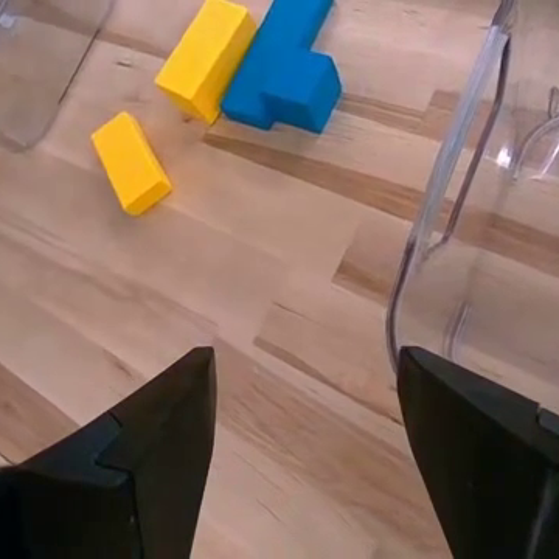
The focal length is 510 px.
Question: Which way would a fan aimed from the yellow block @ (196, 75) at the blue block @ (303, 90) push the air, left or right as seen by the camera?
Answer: right

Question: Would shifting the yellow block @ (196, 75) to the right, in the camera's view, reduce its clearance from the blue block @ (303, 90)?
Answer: yes

